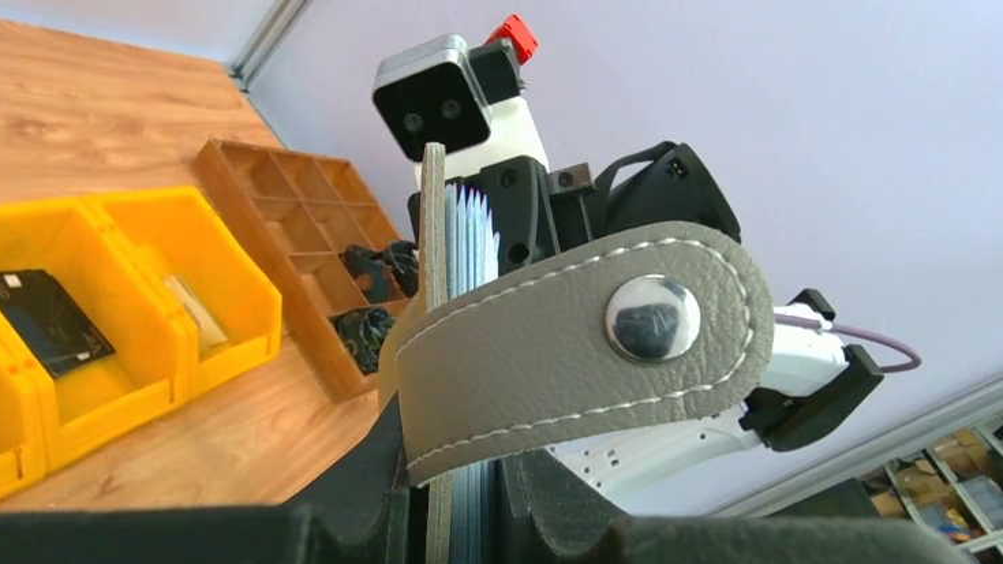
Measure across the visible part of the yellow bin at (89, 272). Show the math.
Real size ~ 18.2 cm
Edge pixels: (4, 205), (133, 427)
Size in pixels = sqrt((133 - 4)**2 + (427 - 205)**2) = 257 px
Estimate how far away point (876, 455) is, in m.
0.78
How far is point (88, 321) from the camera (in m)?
0.48
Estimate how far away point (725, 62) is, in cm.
72.8
